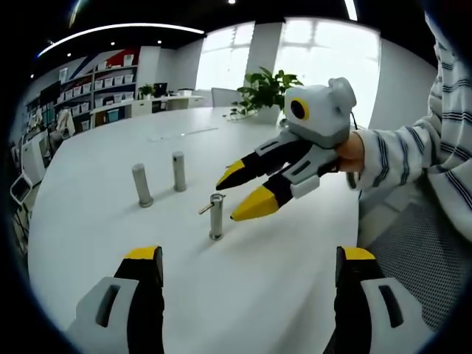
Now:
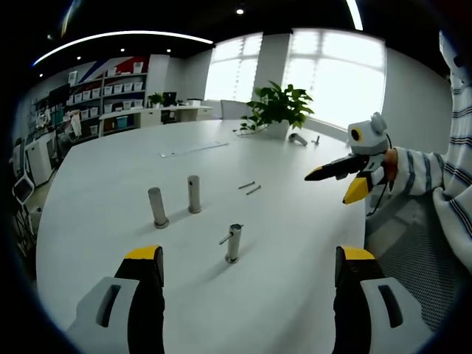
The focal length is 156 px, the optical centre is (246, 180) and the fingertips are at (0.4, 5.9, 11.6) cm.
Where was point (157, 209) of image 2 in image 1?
[142, 189]
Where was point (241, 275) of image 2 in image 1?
[227, 252]
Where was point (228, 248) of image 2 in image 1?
[212, 225]
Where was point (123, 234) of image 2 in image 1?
[108, 216]
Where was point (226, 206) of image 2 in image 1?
[212, 183]
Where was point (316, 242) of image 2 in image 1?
[308, 219]
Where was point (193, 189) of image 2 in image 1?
[178, 165]
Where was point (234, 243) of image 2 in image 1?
[217, 219]
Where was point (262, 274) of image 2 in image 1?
[249, 251]
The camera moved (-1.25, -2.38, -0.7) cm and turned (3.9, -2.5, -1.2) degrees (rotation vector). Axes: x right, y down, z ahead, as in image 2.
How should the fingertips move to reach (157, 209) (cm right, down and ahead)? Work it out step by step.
In image 1: (142, 189)
Lens distortion: too large to triangulate
Depth by eye ≈ 20.1 cm
Right of the camera ≈ -13.1 cm
Down from the camera ≈ 4.3 cm
Offset = (right, down, depth) - fingertips = (-13.1, 4.3, 20.1) - (0.4, 5.9, 11.6) = (-13.5, -1.6, 8.5) cm
Would closing now pinch that exact spot? no
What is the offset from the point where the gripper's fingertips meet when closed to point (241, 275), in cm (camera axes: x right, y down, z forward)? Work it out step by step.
In image 1: (227, 252)
Lens distortion: too large to triangulate
Depth by eye ≈ 17.3 cm
Right of the camera ≈ -0.6 cm
Down from the camera ≈ 12.1 cm
Offset = (right, down, depth) - fingertips = (-0.6, 12.1, 17.3) - (0.4, 5.9, 11.6) = (-1.0, 6.2, 5.7) cm
Would closing now pinch that exact spot? no
